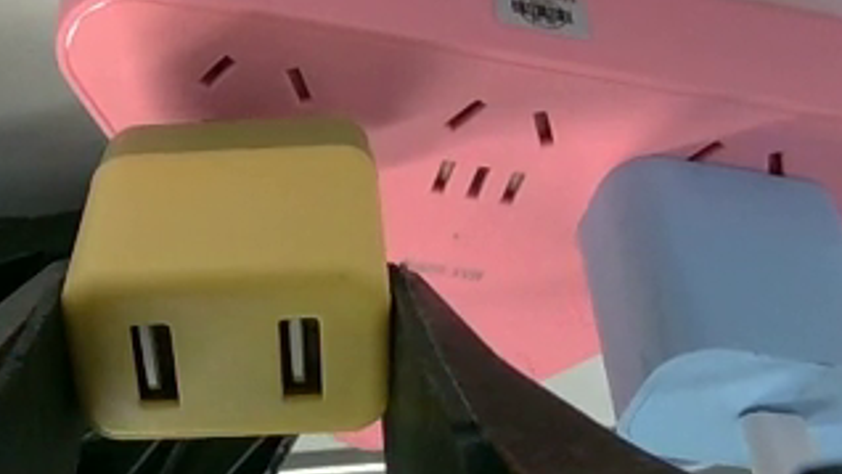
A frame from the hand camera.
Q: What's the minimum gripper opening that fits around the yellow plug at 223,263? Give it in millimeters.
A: approx. 39 mm
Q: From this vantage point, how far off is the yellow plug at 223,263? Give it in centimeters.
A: approx. 12.5 cm
